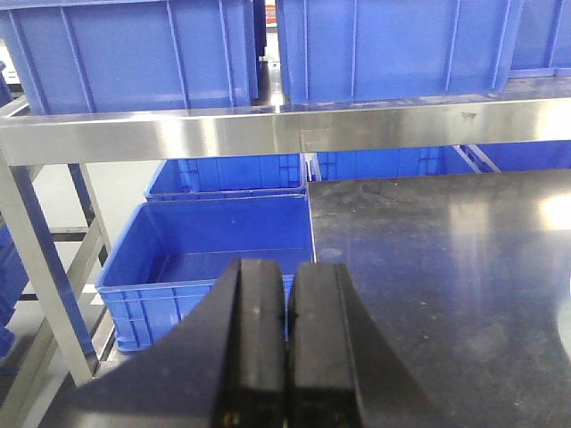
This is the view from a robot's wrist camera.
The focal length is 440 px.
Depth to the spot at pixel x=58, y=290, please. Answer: approx. 74.9 cm
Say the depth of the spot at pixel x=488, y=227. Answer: approx. 50.1 cm
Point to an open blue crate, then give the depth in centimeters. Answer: x=135, y=295, 83.9 cm
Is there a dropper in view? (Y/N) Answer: N
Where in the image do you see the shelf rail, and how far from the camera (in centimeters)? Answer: x=268, y=134, 59.9 cm
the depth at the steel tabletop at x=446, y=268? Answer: approx. 44.3 cm
